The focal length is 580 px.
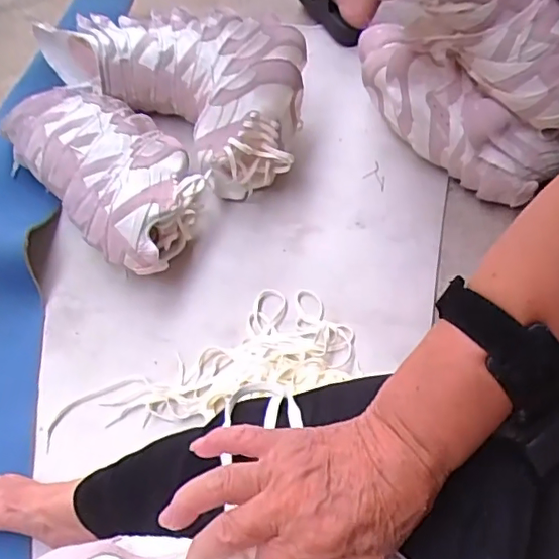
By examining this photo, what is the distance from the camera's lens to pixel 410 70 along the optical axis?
32.10 inches

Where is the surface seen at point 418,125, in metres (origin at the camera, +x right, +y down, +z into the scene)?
(0.208, -0.230, 0.857)

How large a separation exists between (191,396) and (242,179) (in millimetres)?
333

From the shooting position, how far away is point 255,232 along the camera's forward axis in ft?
2.915

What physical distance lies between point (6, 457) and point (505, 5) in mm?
854

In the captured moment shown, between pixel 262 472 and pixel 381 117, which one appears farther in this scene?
pixel 381 117

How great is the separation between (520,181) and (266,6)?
0.624 meters

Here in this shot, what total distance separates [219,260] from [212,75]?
280mm

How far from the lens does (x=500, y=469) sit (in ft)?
1.063

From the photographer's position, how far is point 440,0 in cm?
71.1

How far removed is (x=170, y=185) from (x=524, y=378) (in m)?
0.628

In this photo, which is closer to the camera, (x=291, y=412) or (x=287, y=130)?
(x=291, y=412)

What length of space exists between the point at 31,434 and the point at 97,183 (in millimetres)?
345

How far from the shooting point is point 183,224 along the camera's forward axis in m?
0.861

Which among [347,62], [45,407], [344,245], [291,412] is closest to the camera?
[291,412]

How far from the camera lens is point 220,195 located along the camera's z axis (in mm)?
898

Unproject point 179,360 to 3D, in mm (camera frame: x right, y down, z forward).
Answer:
(-135, 109, 782)

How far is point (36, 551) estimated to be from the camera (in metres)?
0.655

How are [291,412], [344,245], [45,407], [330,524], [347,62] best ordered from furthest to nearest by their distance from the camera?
[347,62] → [344,245] → [45,407] → [291,412] → [330,524]

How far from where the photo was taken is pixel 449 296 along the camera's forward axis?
1.031 ft

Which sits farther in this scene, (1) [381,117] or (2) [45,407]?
(1) [381,117]

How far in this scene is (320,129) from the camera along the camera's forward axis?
0.952 meters

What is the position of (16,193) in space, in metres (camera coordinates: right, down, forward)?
(-0.397, -0.131, 0.877)
